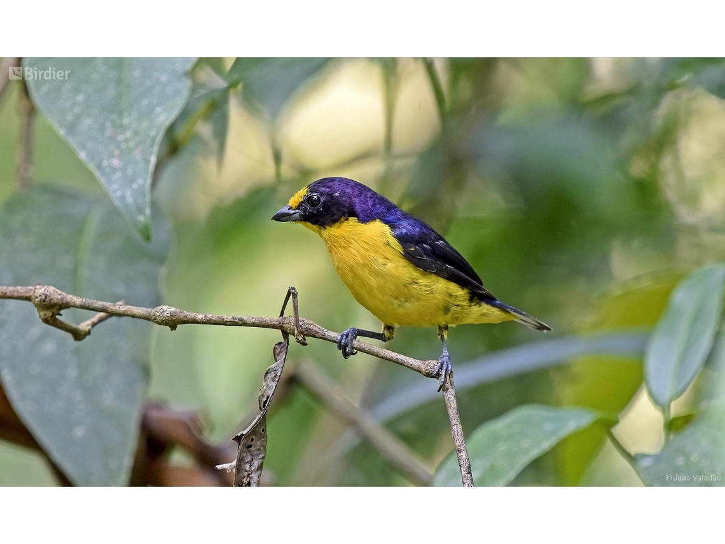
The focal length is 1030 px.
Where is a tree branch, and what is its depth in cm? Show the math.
Pixel: (457, 431)
Edges: (447, 376), (469, 487)
Apparent size = sqrt((469 - 447)**2 + (487 - 376)**2) = 113 px
True size ~ 3.1 cm
Depth = focal length * true size / apparent size = 1030 * 3.1 / 113 = 28.3 cm
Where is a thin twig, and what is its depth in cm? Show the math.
Pixel: (364, 424)
Edges: (298, 366), (430, 482)
Apparent size = sqrt((430 - 298)**2 + (482 - 366)**2) = 176 px
True size ~ 6.9 cm
Depth = focal length * true size / apparent size = 1030 * 6.9 / 176 = 40.4 cm
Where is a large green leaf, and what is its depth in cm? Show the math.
Pixel: (114, 119)
Edges: (79, 60), (149, 237)
Apparent size = sqrt((149 - 79)**2 + (237 - 60)**2) = 190 px
True size ~ 6.2 cm
Depth = focal length * true size / apparent size = 1030 * 6.2 / 190 = 33.6 cm
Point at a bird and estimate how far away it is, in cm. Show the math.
Pixel: (396, 266)
Edges: (298, 192), (550, 329)
Apparent size = sqrt((550 - 298)**2 + (329 - 192)**2) = 287 px
True size ~ 10.0 cm
Depth = focal length * true size / apparent size = 1030 * 10.0 / 287 = 35.9 cm
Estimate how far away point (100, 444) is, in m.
0.341
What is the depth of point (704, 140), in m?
0.425
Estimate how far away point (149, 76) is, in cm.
34.4
